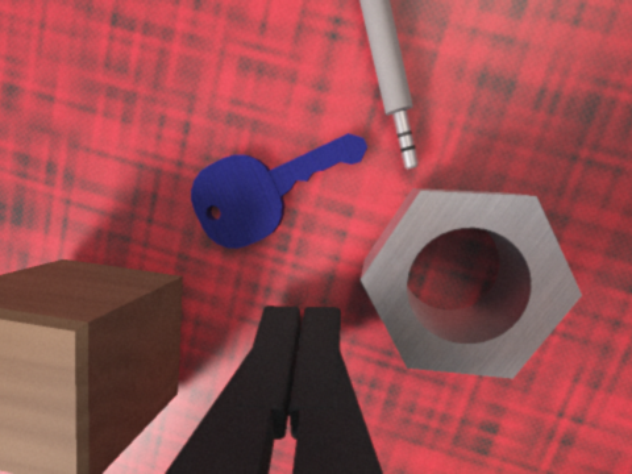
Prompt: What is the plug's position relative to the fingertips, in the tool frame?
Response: 22 mm right, 60 mm up, 15 mm forward.

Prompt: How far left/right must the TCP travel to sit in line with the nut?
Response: 47 mm right.

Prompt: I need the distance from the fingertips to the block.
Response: About 54 mm.

